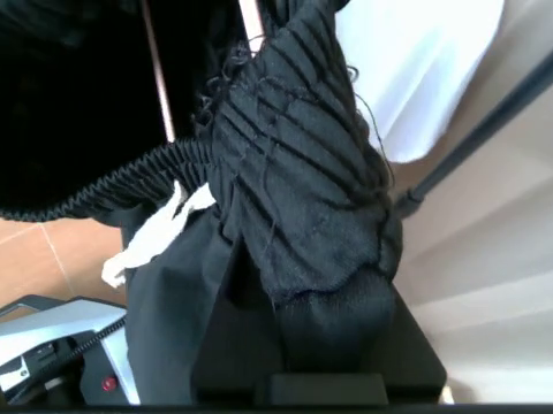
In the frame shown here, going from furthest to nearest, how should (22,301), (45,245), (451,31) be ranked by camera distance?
(45,245), (22,301), (451,31)

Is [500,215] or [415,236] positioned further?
[415,236]

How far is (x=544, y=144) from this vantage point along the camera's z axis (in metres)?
0.554

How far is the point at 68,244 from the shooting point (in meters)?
1.205

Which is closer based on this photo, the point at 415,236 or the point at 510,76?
the point at 510,76

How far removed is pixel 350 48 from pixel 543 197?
392 millimetres

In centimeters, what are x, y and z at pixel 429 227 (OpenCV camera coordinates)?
(36.5, 4.8, 90.4)

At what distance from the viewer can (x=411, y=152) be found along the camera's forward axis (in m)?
0.613

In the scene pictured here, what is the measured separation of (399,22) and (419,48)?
55 millimetres

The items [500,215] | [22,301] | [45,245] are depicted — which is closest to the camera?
[500,215]

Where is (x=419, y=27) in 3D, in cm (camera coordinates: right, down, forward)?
(20.1, -25.4, 52.7)

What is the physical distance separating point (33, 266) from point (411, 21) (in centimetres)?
124.9

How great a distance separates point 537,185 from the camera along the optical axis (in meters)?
0.606

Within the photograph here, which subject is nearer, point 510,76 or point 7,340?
point 510,76

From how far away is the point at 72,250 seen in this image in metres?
1.199

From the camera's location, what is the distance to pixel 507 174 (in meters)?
0.639

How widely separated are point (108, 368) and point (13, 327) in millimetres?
252

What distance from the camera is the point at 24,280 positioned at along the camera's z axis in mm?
1144

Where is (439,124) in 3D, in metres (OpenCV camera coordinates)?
(0.243, -0.124, 0.564)

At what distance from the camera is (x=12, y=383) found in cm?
84.7

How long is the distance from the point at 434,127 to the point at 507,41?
5.42 inches

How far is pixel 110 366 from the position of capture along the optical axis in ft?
2.849

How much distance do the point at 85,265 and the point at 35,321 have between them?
0.328m
